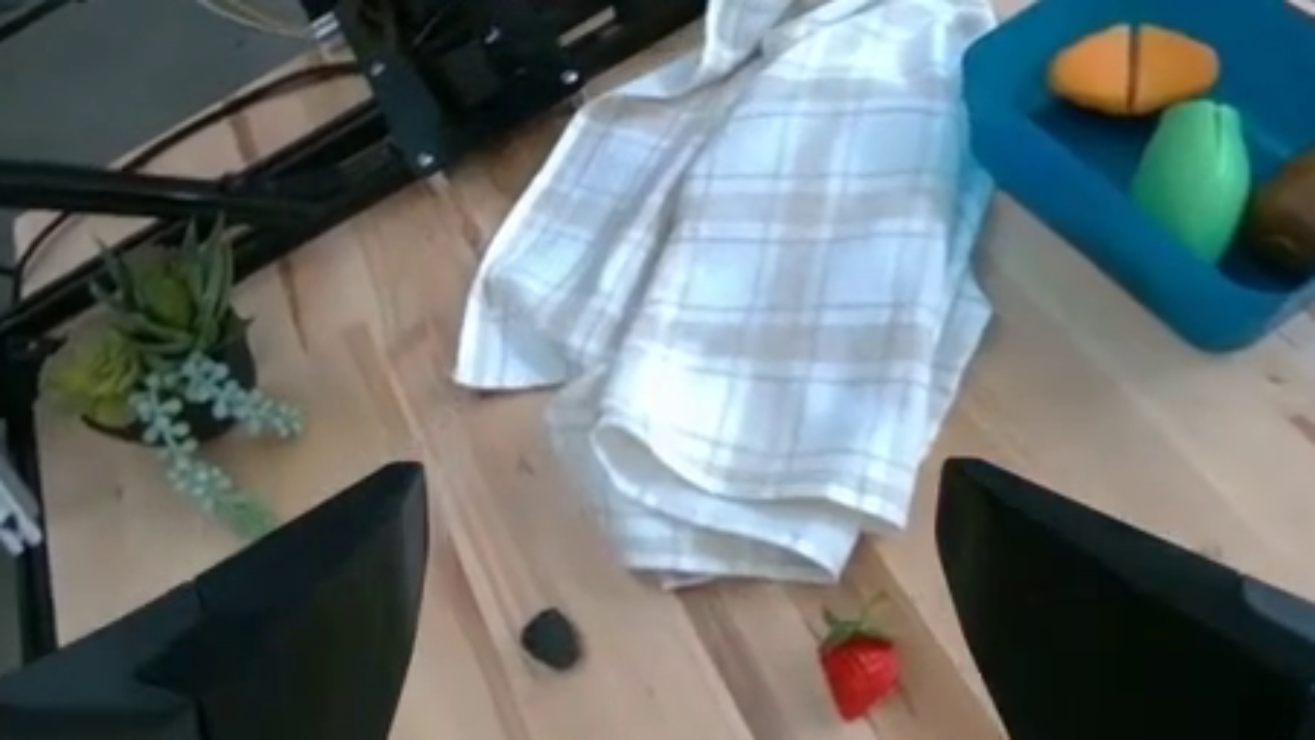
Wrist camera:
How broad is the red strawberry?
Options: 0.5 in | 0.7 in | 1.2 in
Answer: 1.2 in
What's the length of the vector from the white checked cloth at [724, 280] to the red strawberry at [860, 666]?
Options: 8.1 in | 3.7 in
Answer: 8.1 in
